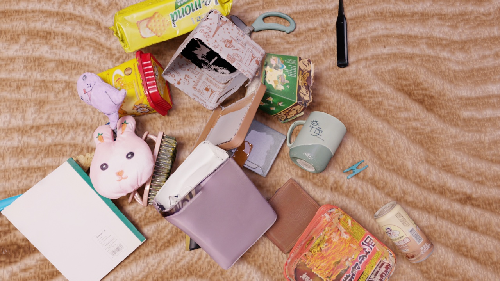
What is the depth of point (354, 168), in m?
0.759
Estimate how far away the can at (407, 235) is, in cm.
72.3
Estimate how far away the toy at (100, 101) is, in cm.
64.6
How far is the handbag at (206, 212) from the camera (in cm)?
63.0
